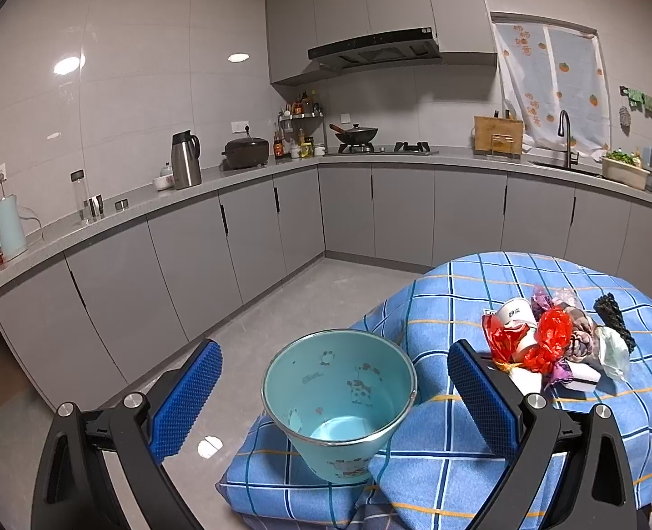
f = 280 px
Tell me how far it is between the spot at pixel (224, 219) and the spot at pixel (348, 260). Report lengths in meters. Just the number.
1.04
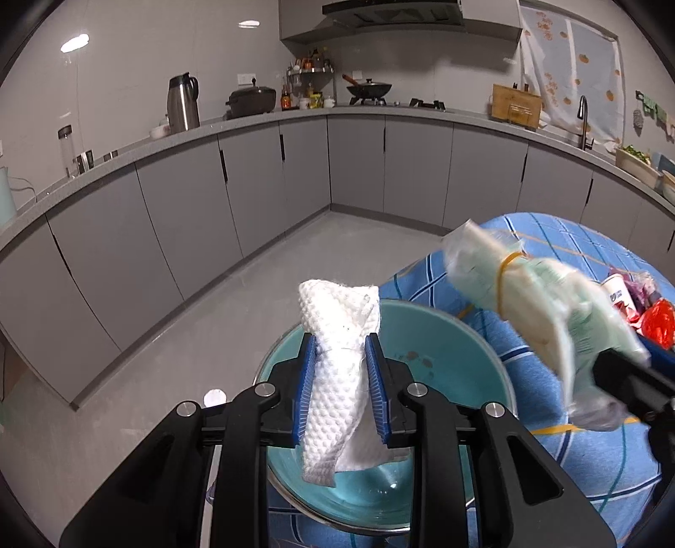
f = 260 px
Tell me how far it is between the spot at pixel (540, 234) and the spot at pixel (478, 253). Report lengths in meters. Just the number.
0.37
